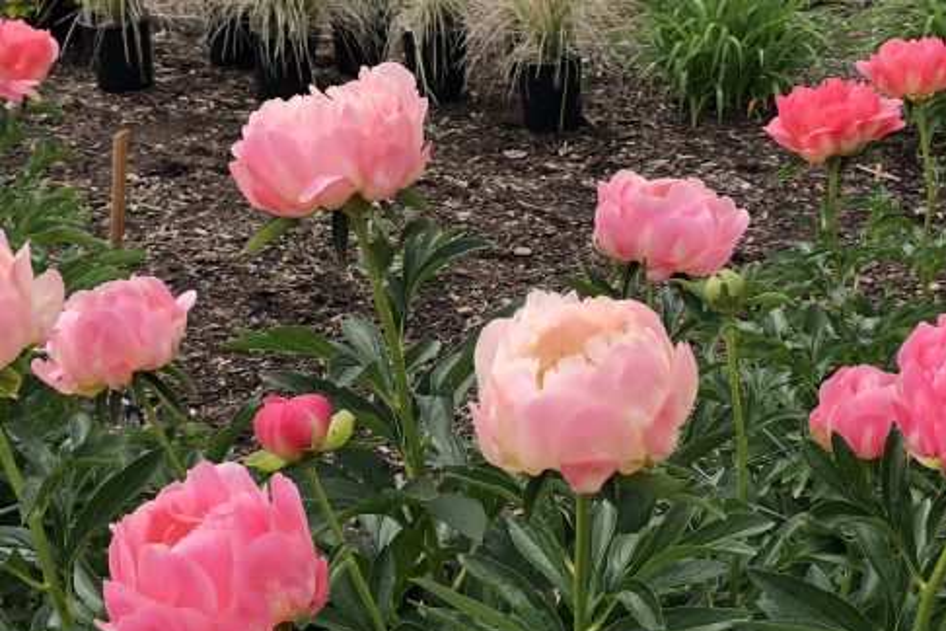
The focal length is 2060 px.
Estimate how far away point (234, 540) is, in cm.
122.4
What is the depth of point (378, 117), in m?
1.525
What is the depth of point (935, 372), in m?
1.332
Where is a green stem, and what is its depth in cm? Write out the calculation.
Position in the image: (400, 380)
Endpoints: (364, 217), (438, 579)
Apparent size = √((438 − 364)² + (579 − 217)²) = 369 px
True size ≈ 29.4 cm
Distance = focal length × true size / apparent size = 2060 × 29.4 / 369 = 164.1 cm
